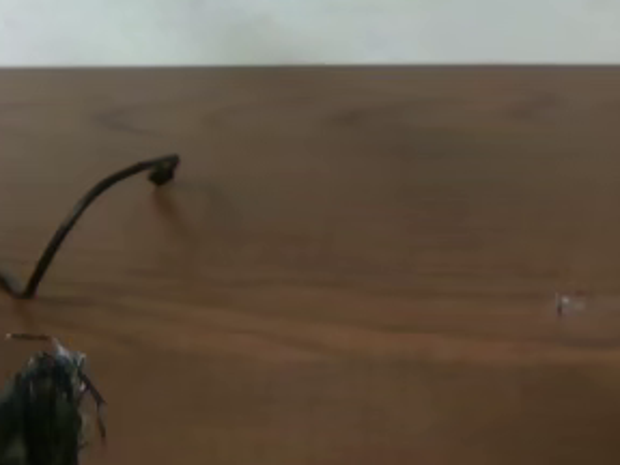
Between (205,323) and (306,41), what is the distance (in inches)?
12.63

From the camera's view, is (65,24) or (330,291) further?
(65,24)

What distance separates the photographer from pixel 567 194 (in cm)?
41.0

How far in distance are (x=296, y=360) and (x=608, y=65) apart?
0.386 metres

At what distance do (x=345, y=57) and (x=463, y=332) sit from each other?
0.338 m

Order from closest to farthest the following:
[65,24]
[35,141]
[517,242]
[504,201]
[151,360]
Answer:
[151,360]
[517,242]
[504,201]
[35,141]
[65,24]

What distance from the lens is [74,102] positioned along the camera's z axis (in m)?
0.610

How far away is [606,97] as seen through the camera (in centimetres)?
50.5

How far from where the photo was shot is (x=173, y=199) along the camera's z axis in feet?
1.527

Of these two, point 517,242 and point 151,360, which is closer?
point 151,360

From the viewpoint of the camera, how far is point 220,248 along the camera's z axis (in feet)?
1.361

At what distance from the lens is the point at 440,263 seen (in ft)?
1.234

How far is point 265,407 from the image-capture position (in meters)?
0.316

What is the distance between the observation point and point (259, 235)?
1.376ft

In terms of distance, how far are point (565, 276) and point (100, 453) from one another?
0.231 meters

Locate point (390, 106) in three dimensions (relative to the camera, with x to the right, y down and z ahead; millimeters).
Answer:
(64, -98, 536)

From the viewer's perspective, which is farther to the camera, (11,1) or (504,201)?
(11,1)

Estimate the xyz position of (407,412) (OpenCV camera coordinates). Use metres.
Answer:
(0.043, 0.076, 0.302)

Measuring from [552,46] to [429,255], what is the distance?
273 mm

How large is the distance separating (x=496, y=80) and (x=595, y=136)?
115 millimetres

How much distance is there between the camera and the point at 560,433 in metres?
0.280

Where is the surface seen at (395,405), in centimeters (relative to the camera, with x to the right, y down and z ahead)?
(3.8, 7.4, 30.6)

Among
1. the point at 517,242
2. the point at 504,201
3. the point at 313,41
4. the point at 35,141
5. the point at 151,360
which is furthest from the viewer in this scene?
the point at 313,41
